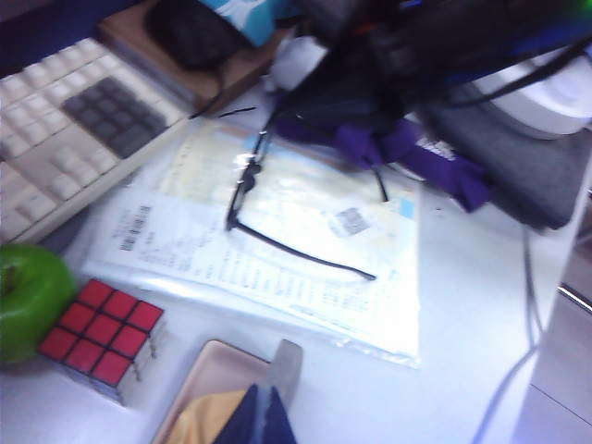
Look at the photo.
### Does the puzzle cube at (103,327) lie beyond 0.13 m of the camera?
Yep.

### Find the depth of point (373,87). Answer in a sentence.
In this image, the depth of point (373,87) is roughly 0.270 m.

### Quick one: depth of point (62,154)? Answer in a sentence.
In camera coordinates, point (62,154) has a depth of 0.363 m.

